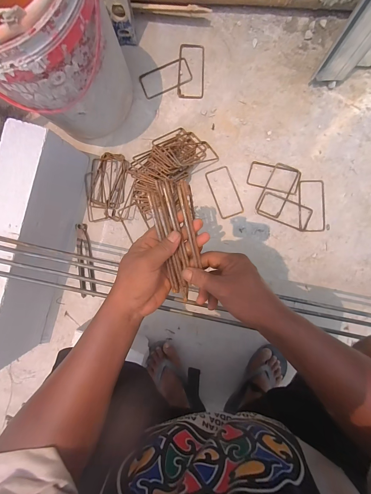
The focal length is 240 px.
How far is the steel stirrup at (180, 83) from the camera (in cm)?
70.9
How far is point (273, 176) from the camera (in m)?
0.696
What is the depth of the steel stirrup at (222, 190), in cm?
71.3
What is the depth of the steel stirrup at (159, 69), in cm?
71.5
